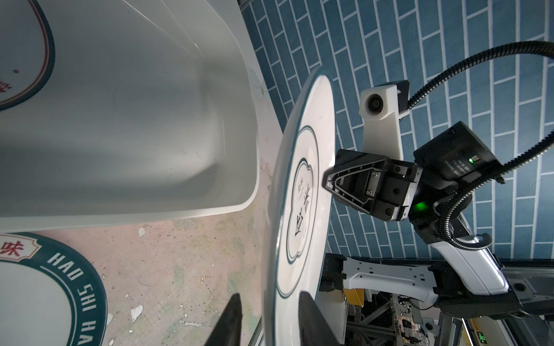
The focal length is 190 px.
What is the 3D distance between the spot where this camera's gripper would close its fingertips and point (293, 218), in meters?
0.052

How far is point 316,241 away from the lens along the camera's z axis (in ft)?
0.656

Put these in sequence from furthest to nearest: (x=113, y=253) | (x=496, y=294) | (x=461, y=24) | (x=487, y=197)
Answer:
1. (x=487, y=197)
2. (x=461, y=24)
3. (x=496, y=294)
4. (x=113, y=253)

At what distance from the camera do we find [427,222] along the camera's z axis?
10.91 inches

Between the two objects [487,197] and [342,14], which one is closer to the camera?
[342,14]

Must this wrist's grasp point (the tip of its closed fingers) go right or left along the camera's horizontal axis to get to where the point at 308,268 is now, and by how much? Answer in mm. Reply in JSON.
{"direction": "right", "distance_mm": 37}

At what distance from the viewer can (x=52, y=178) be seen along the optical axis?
7.91 inches

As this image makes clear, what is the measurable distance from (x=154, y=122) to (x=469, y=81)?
2.437ft

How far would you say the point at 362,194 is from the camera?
22.0 centimetres

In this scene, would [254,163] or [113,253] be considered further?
[254,163]

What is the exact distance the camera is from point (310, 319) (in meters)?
0.074

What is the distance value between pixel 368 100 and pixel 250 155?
21.7 cm

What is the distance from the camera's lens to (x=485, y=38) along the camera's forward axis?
0.463 meters

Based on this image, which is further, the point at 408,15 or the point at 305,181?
the point at 408,15

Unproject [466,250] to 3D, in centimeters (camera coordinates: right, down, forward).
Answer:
(28.9, 8.4, 28.5)

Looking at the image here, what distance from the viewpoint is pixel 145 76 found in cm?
29.5

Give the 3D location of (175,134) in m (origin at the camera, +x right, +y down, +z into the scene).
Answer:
(-0.157, -0.085, 0.323)

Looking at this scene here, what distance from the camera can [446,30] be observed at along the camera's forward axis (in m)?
0.482

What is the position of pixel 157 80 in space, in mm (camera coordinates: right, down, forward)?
(-178, -162, 310)

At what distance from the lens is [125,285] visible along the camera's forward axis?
0.243m

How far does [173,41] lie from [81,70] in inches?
6.47

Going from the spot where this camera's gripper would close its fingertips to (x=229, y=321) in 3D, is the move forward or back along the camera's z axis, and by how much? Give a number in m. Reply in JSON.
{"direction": "back", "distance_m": 0.020}

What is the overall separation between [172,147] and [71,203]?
0.143 m

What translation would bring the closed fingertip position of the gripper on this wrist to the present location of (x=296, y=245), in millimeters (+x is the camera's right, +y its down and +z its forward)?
(20, -13, 47)

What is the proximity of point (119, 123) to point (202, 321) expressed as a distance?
30.4cm

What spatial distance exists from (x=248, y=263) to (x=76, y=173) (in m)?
0.325

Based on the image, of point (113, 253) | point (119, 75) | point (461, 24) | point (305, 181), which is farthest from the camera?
point (461, 24)
